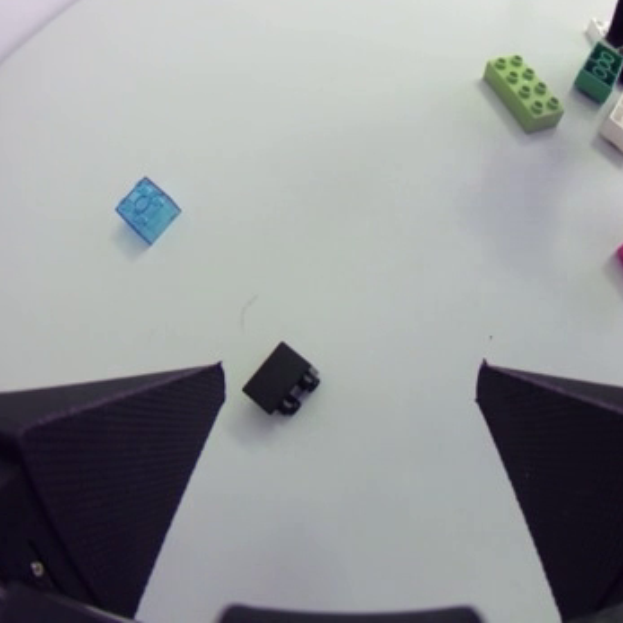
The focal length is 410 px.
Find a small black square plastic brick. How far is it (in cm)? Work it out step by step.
Position in the image: (280, 379)
Edge pixels: (262, 409), (303, 358)
Apparent size = √((303 - 262)² + (409 - 358)²) = 65 px
True size ≈ 3.1 cm
Depth = focal length · true size / apparent size = 410 · 3.1 / 65 = 19.6 cm
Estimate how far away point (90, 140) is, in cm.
28.7
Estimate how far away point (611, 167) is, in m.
0.252
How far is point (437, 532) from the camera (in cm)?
18.0
